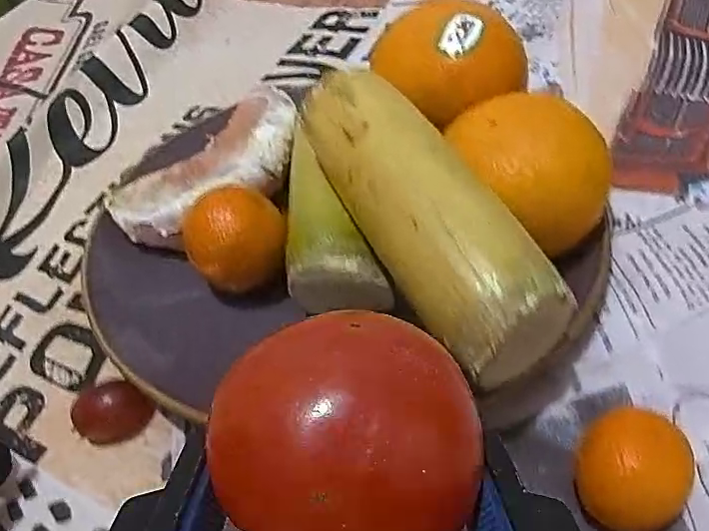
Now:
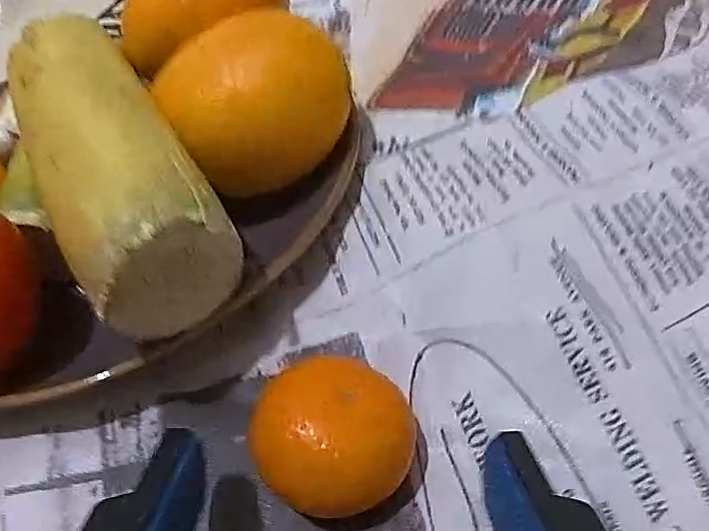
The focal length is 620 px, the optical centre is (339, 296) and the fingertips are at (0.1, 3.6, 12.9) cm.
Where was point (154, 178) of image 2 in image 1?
[521, 250]
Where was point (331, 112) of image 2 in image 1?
[600, 193]
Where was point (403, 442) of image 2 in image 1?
[692, 475]
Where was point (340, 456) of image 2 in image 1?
[656, 485]
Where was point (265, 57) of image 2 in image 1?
[555, 140]
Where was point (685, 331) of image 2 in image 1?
out of view
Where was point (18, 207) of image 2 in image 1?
[330, 251]
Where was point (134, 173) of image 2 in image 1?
[502, 243]
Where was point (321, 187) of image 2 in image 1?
[586, 257]
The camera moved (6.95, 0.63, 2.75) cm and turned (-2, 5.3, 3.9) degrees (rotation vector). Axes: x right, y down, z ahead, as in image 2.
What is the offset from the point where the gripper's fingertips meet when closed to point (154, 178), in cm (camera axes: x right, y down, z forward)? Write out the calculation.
Match in image 1: (521, 250)
Lens distortion: small
With the camera's turn undone = (521, 250) rotated by (2, -5.3, -3.9) degrees = (457, 219)
Parallax in x = 457 - 154 = 303 px
Pixels from centre = 457 - 339 = 118 px
Depth = (focal length * move right - pixels from centre * move ahead) / parallax = (620 * 6.95 - 118 * 2.75) / 303 = (4309 - 324.5) / 303 = 3984.5 / 303 = 13.2 cm
Right of the camera ≈ -4.1 cm
Down from the camera ≈ -2.6 cm
From the fingertips = (right, down, depth) - fingertips = (-4.1, -2.6, 13.2) - (0.1, 3.6, 12.9) = (-4.2, -6.2, 0.3) cm
Between the fingers? no
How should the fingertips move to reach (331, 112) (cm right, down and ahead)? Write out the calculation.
Match in image 1: (600, 193)
Lens distortion: too large to triangulate
Estimated depth ≈ 17.0 cm
Right of the camera ≈ -0.3 cm
Down from the camera ≈ -5.2 cm
From the fingertips = (right, down, depth) - fingertips = (-0.3, -5.2, 17.0) - (0.1, 3.6, 12.9) = (-0.4, -8.8, 4.1) cm
Between the fingers? no
